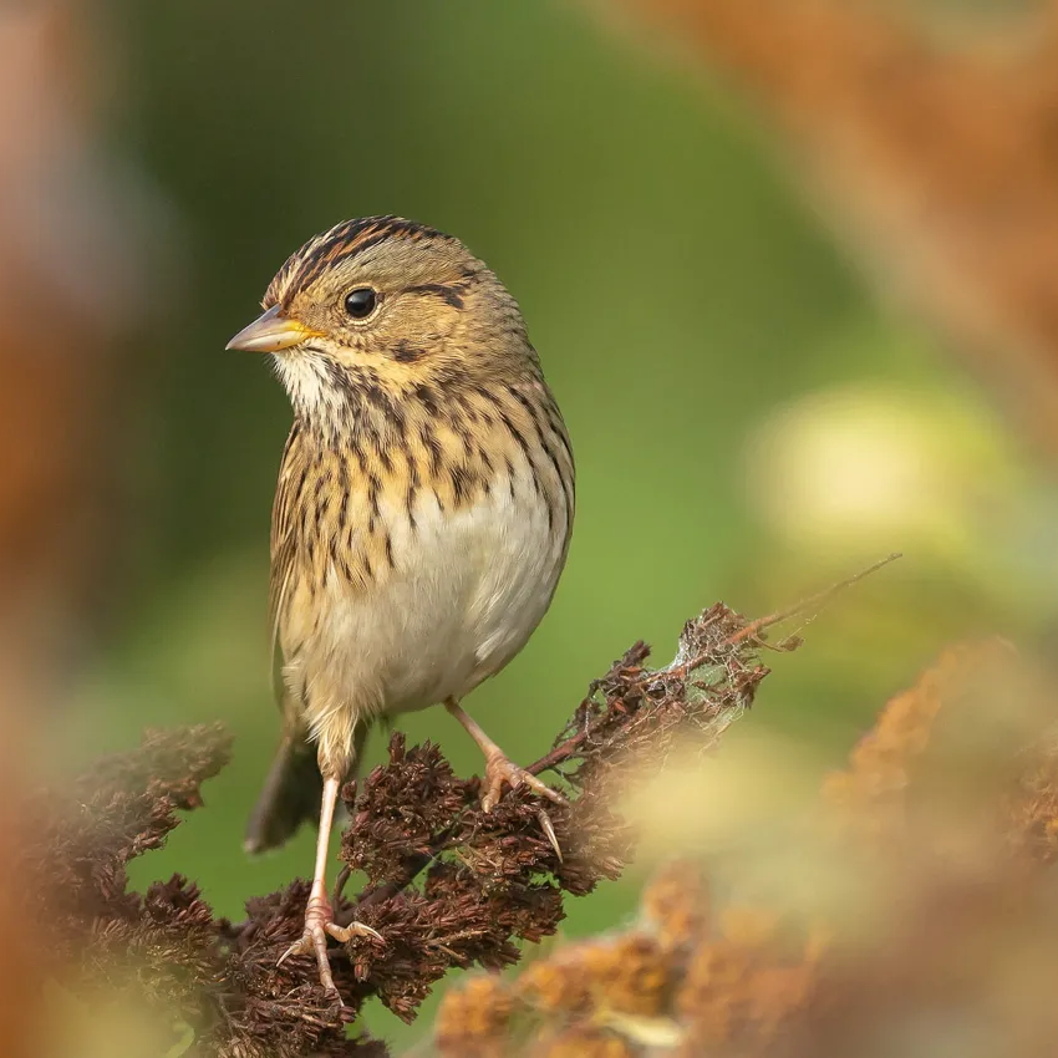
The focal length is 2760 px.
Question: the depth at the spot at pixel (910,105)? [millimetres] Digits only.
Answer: 206

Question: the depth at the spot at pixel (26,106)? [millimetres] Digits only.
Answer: 118

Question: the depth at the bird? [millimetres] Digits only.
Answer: 335

